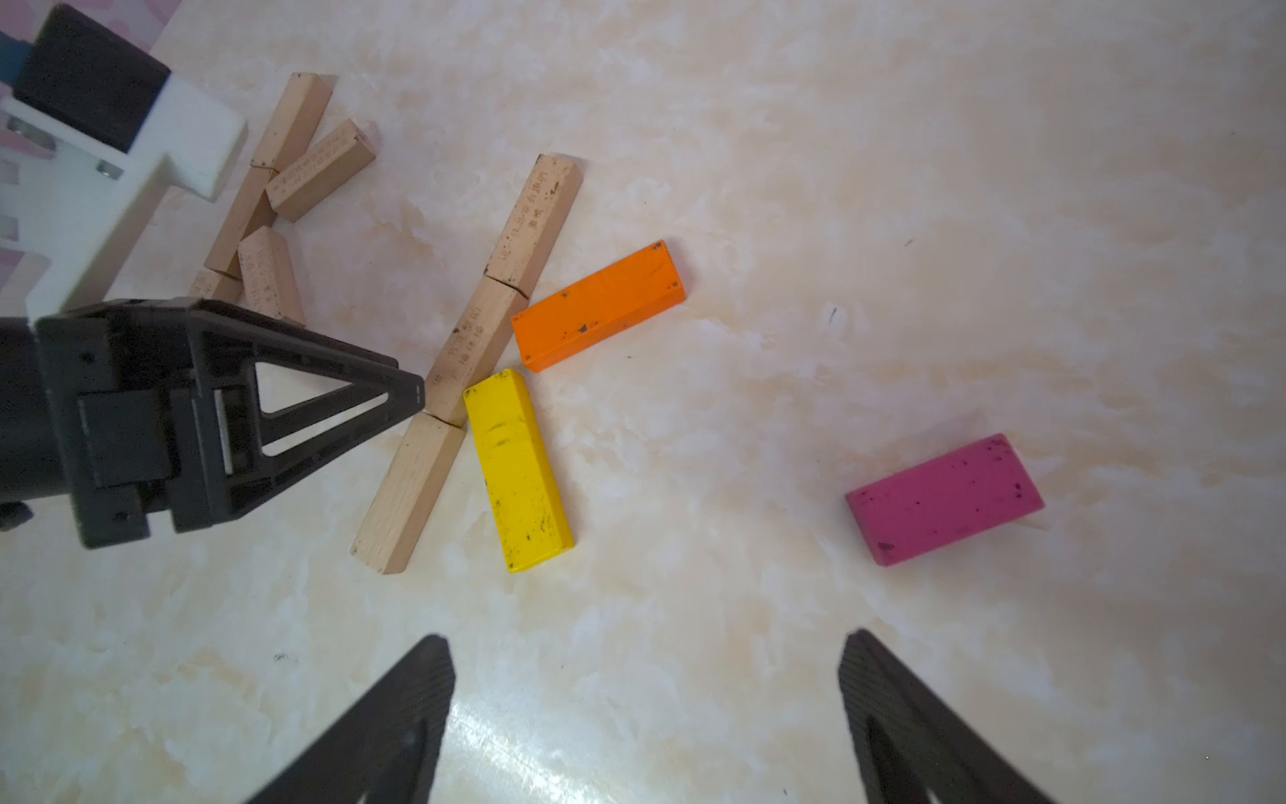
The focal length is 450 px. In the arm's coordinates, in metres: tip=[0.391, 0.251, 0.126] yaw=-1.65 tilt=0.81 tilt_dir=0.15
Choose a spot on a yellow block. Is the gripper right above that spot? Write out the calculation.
Yellow block: at (533, 526)
Going straight down, the gripper lands at: (698, 610)
Error right in the image: about -0.073 m
Error up in the image: about 0.032 m
Image right, in the arm's axes = (cos(yaw), sin(yaw)) = (cos(-1.65), sin(-1.65)) = (-0.079, -0.997)
Image up, in the arm's axes = (-sin(yaw), cos(yaw)) = (0.997, -0.079)
Move = error right * image right + error up * image up = -0.073 * (-0.079, -0.997) + 0.032 * (0.997, -0.079) = (0.038, 0.070) m
New position = tip + move = (0.391, 0.251) + (0.038, 0.070) = (0.429, 0.321) m
Length of the move = sqrt(0.038^2 + 0.070^2) = 0.080 m
Lined up (within 0.02 m)? 0.080 >= 0.02, so no
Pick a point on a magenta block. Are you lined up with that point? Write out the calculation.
Magenta block: at (966, 492)
Going straight down, the gripper lands at: (698, 610)
Error right in the image: about 0.106 m
Error up in the image: about 0.043 m
Image right, in the arm's axes = (cos(yaw), sin(yaw)) = (cos(-1.65), sin(-1.65)) = (-0.079, -0.997)
Image up, in the arm's axes = (-sin(yaw), cos(yaw)) = (0.997, -0.079)
Move = error right * image right + error up * image up = 0.106 * (-0.079, -0.997) + 0.043 * (0.997, -0.079) = (0.034, -0.109) m
New position = tip + move = (0.391, 0.251) + (0.034, -0.109) = (0.425, 0.142) m
Length of the move = sqrt(0.034^2 + (-0.109)^2) = 0.114 m
Lined up (within 0.02 m)? 0.114 >= 0.02, so no
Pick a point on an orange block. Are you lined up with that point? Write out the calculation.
Orange block: at (618, 297)
Going straight down, the gripper lands at: (698, 610)
Error right in the image: about -0.033 m
Error up in the image: about 0.137 m
Image right, in the arm's axes = (cos(yaw), sin(yaw)) = (cos(-1.65), sin(-1.65)) = (-0.079, -0.997)
Image up, in the arm's axes = (-sin(yaw), cos(yaw)) = (0.997, -0.079)
Move = error right * image right + error up * image up = -0.033 * (-0.079, -0.997) + 0.137 * (0.997, -0.079) = (0.139, 0.022) m
New position = tip + move = (0.391, 0.251) + (0.139, 0.022) = (0.530, 0.273) m
Length of the move = sqrt(0.139^2 + 0.022^2) = 0.141 m
Lined up (within 0.02 m)? 0.141 >= 0.02, so no
